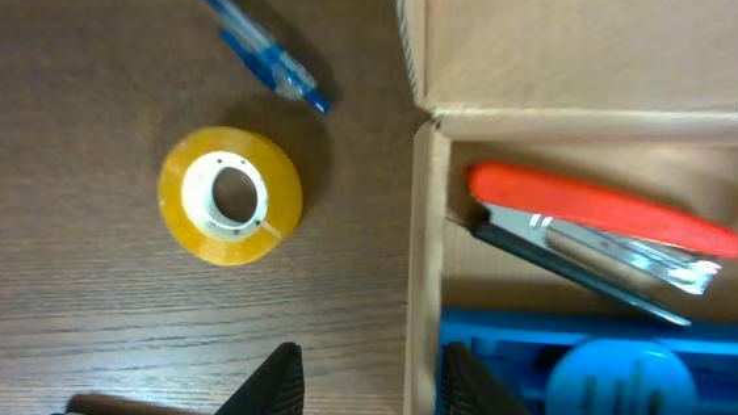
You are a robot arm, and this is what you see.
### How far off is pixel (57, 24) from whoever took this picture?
Pixel (57, 24) lies at roughly 188 mm from the camera.

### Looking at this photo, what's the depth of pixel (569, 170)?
The image puts pixel (569, 170) at a depth of 174 mm.

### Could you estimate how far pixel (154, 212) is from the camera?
The camera sees pixel (154, 212) at a depth of 195 mm.

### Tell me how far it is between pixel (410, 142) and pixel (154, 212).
Measured in 3D, the distance from pixel (410, 142) to pixel (154, 212) is 120 mm.

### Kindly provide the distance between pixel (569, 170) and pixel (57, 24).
A string stretched from pixel (569, 170) to pixel (57, 24) would measure 229 mm.

